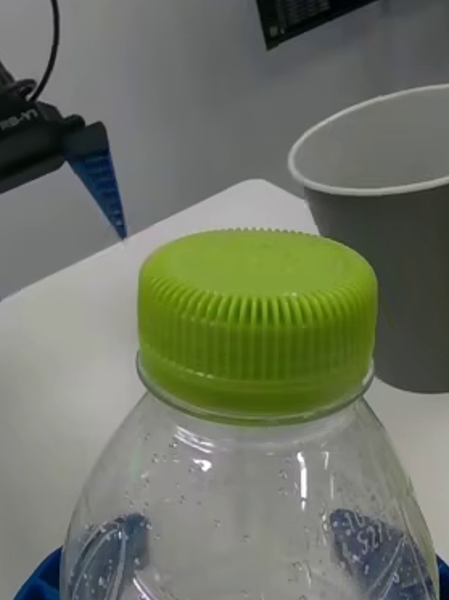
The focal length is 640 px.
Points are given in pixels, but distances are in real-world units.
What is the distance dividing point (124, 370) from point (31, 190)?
120.2 centimetres

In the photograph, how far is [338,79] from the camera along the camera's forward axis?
214.0cm

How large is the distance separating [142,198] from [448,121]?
1472 mm

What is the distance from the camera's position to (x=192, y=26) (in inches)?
73.68

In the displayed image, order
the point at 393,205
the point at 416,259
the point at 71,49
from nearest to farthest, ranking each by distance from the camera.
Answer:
the point at 393,205, the point at 416,259, the point at 71,49

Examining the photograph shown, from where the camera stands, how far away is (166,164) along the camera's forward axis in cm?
198.5

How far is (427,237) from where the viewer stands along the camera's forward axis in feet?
1.56

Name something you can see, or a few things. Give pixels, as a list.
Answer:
- cap (258, 304)

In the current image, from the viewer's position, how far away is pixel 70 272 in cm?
105.3

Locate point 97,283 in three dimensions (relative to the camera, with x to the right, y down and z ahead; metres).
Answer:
(-0.196, -0.024, 0.990)

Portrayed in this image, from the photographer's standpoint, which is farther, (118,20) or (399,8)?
(399,8)

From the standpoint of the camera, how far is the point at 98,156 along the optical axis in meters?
0.52

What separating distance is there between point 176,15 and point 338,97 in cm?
62.9

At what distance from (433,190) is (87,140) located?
272 mm

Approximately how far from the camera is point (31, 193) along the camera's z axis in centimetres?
183.0

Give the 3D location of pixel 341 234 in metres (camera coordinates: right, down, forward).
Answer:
(0.096, -0.053, 0.516)

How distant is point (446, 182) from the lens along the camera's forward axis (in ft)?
1.46
